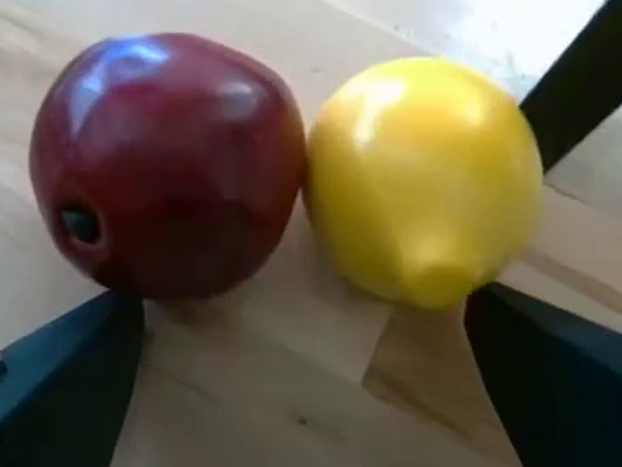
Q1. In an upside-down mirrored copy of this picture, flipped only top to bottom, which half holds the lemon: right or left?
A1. right

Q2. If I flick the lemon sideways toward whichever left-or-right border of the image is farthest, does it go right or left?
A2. left

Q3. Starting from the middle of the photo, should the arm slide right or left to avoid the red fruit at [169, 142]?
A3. right

